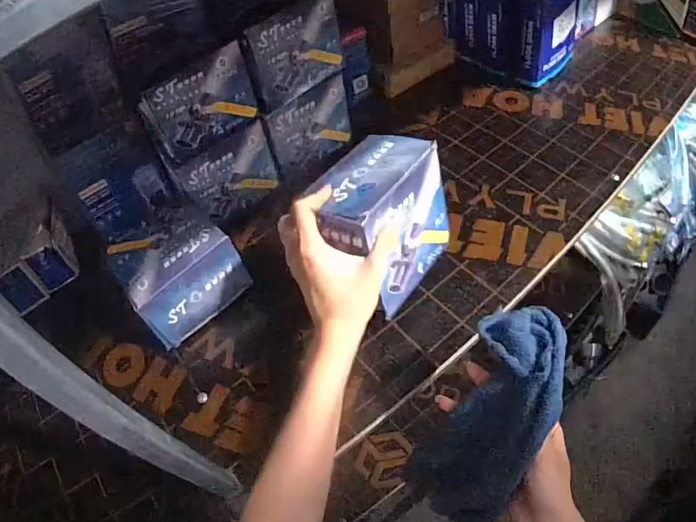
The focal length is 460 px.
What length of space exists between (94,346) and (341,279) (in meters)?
0.350

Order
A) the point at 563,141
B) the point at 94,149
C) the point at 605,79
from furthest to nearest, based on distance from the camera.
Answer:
the point at 605,79 > the point at 563,141 > the point at 94,149

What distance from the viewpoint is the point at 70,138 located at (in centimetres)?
46.5

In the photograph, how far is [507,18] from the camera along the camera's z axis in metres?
0.615

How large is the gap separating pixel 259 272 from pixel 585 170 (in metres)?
0.439

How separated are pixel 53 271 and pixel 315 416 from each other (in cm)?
43.7

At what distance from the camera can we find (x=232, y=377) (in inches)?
17.86

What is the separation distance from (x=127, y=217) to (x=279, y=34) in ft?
1.015

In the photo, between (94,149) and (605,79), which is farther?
(605,79)

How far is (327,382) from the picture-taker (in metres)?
0.351

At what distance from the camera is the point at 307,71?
1.690 feet

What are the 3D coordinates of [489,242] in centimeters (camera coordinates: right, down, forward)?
(16.1, -1.8, 50.8)

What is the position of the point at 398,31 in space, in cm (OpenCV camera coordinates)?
(8.0, -36.0, 66.1)

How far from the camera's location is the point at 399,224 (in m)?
0.392

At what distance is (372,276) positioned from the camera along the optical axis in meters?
0.367

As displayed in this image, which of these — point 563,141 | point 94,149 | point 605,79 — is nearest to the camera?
point 94,149

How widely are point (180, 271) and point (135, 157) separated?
191 millimetres

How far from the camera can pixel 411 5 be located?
65.8 cm

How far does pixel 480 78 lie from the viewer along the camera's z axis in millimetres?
727

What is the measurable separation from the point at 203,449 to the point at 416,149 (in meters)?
0.350

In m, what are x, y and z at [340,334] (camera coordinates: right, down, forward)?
(-0.006, 0.057, 0.357)
